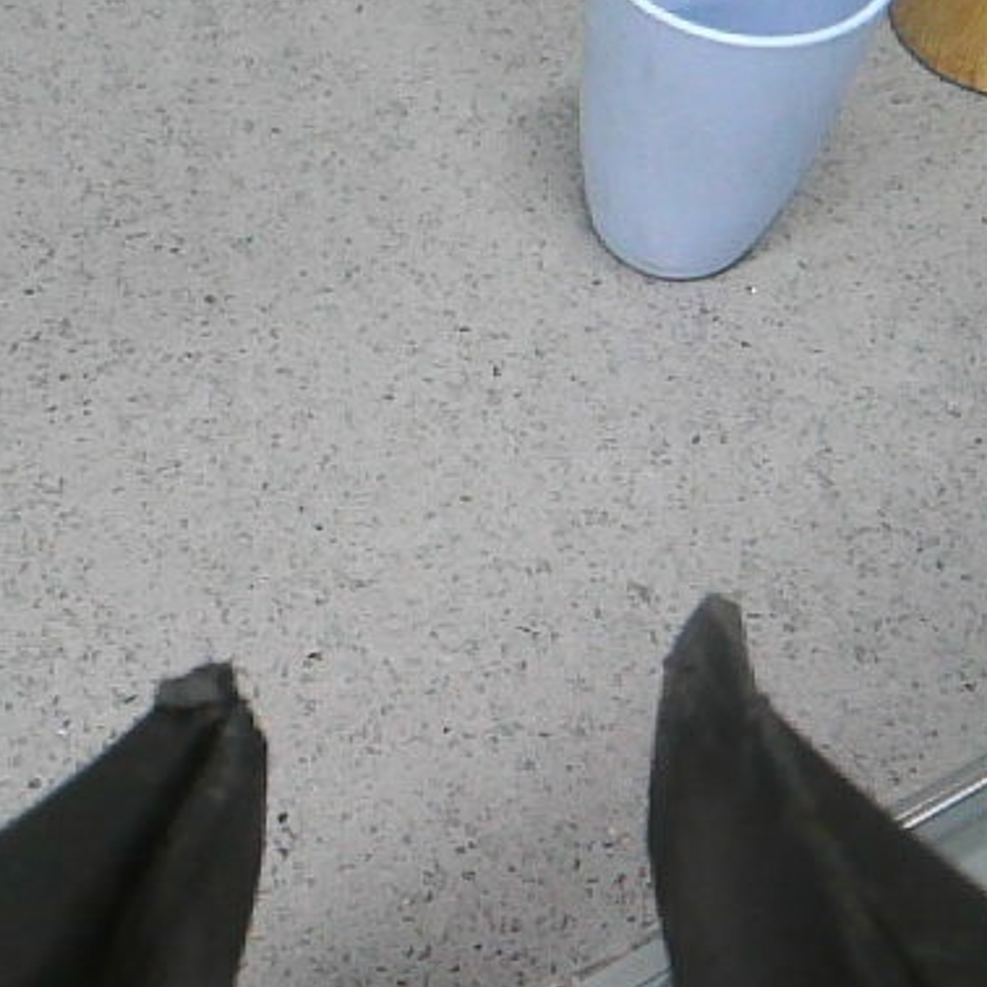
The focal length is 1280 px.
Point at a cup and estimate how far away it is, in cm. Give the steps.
Location: (750, 97)
Opposite edges: (583, 90), (844, 90)
Size in the image = 844 - 583 = 261 px
True size: about 6.8 cm
Depth = focal length * true size / size in the image = 1280 * 6.8 / 261 = 33.3 cm
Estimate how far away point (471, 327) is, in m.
0.388
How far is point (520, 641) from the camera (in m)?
0.337
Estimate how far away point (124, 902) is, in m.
0.081
